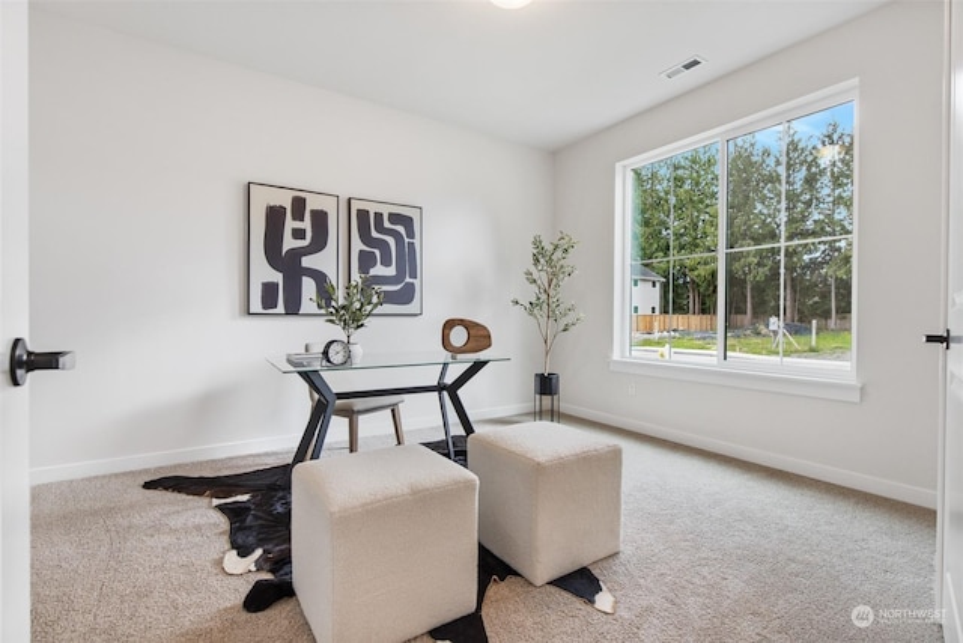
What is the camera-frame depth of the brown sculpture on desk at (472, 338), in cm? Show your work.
Edges: (441, 336), (492, 336)
Actual size across the line of sight: about 32.8 cm
Apparent size = 492 - 441 = 51 px
Focal length: about 470 px
Depth = focal length * actual size / apparent size = 470 * 32.8 / 51 = 302.3 cm
